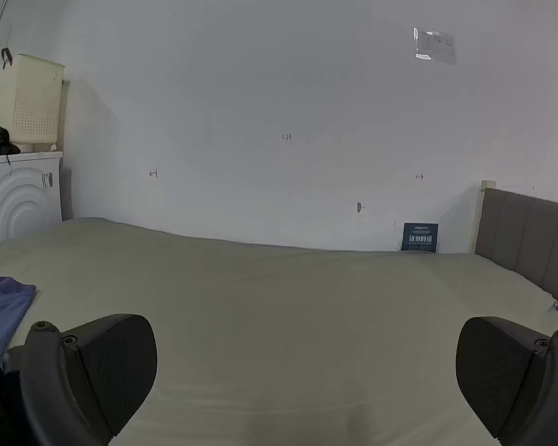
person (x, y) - Can't see any person
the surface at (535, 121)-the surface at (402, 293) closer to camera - The surface at (402, 293)
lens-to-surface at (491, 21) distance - 81.8cm
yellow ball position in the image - Not in this picture
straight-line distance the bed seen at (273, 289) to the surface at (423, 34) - 125.1cm
